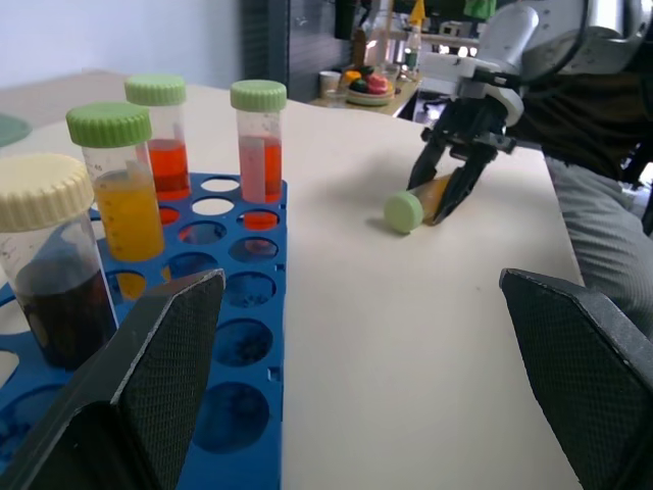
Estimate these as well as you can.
1. What distance is the point at [521, 195] from the camera at in millimeters? A rough figure will do.
441 mm.
2. What distance is the point at [515, 216] from the camera at in millimeters? A rough figure will do.
396 mm.
3. What distance is the point at [425, 340] from the camera at in millimeters? A rough figure will do.
244 mm.
4. What distance is the point at [386, 437] from the camera at in millimeters? A rough figure will do.
189 mm.
5. What distance is the point at [519, 210] from the camera at in millimeters? A rough figure will do.
408 mm.
6. What distance is the point at [390, 239] from the camera at in millimeters? A rough figure will do.
340 mm.
7. Find the depth of the point at [129, 279]. (Unit: millimeters) A rough figure will do.
208 mm.
8. Any idea how far the point at [390, 239] is from the point at [515, 216] in millimeters? A rough figure will do.
145 mm.
